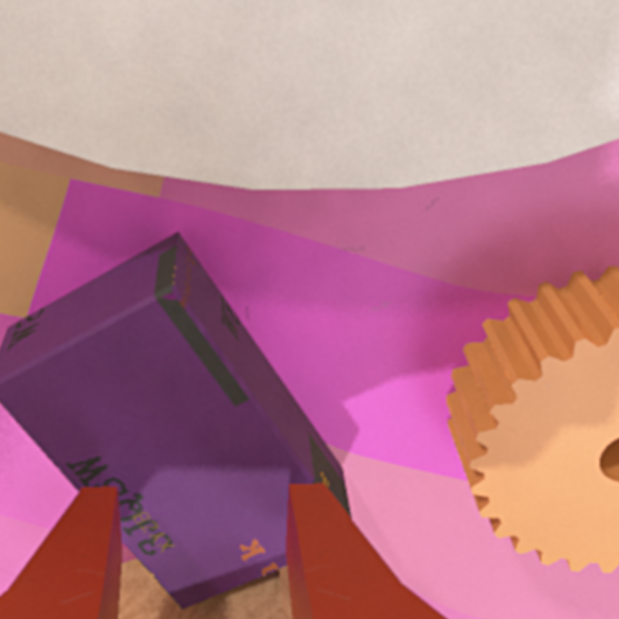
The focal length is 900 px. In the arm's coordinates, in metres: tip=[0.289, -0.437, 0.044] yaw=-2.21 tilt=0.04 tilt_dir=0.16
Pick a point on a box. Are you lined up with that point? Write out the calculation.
Box: pixel (167, 418)
Spot straight below the gripper: (204, 496)
Offset right in the picture ≈ -0.006 m
Offset up in the picture ≈ 0.018 m
Picture right, in the arm's axes = (cos(yaw), sin(yaw)) = (cos(-2.21), sin(-2.21)) = (-0.597, -0.803)
Picture up, in the arm's axes = (-sin(yaw), cos(yaw)) = (0.803, -0.597)
Move = offset right · picture right + offset up · picture up = -0.006 · (-0.597, -0.803) + 0.018 · (0.803, -0.597) = (0.018, -0.006) m
Target = tip + move = (0.289, -0.437) + (0.018, -0.006) = (0.307, -0.443) m
Length of the move = √(0.018² + (-0.006)²) = 0.019 m
Lined up (within 0.02 m)? 0.019 < 0.02, so yes
